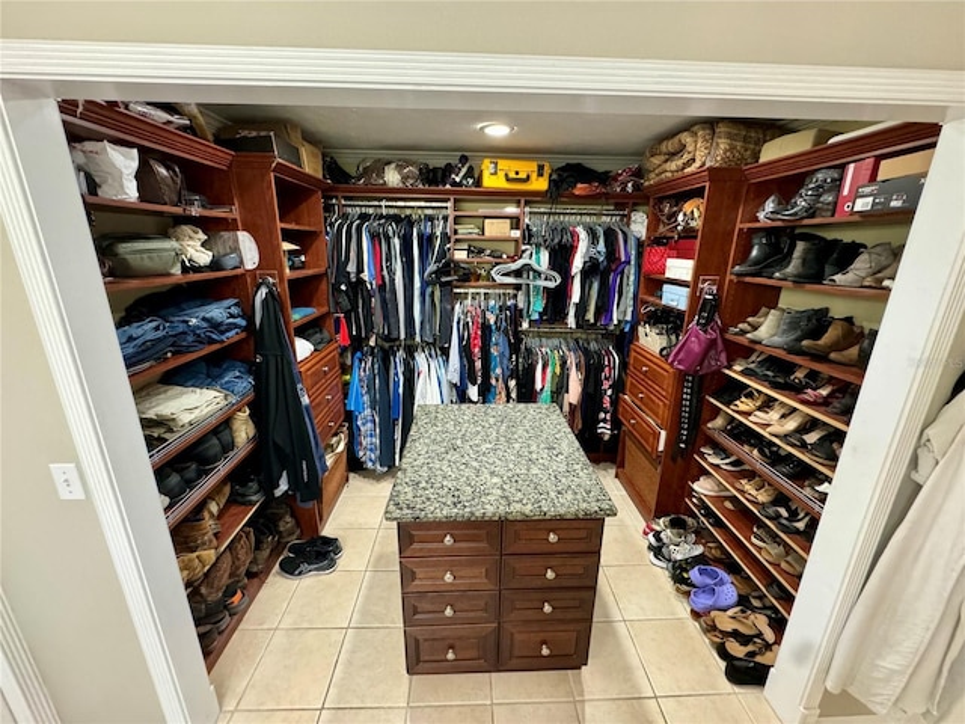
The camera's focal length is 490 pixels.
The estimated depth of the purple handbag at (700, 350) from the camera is 2.465 meters.
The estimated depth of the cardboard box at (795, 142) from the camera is 2.094 meters.
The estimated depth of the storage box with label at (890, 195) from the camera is 1.661 meters.
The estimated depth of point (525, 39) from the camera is 1.172 meters.
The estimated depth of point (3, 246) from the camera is 1.285 meters.
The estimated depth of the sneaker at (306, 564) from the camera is 2.602 meters.
